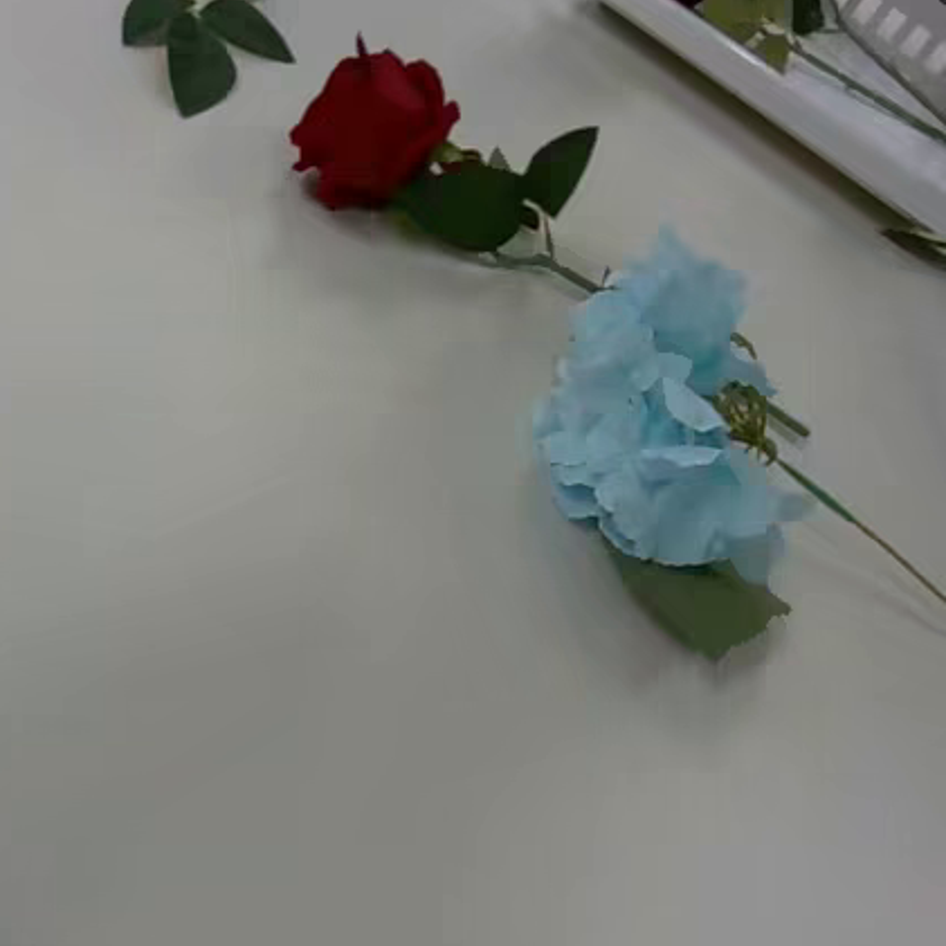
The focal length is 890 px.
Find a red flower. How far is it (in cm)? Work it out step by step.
Pixel: (367, 131)
Endpoints: (320, 197), (422, 60)
Size in pixels = sqrt((422 - 320)**2 + (197 - 60)**2) = 171 px
True size ~ 8.1 cm
Depth = focal length * true size / size in pixels = 890 * 8.1 / 171 = 42.2 cm
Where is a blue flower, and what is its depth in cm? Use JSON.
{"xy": [625, 430], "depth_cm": 36.9}
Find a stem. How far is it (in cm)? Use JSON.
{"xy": [850, 86], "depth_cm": 69.6}
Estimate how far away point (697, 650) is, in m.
0.371
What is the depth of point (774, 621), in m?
0.393
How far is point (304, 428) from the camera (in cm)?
37.2
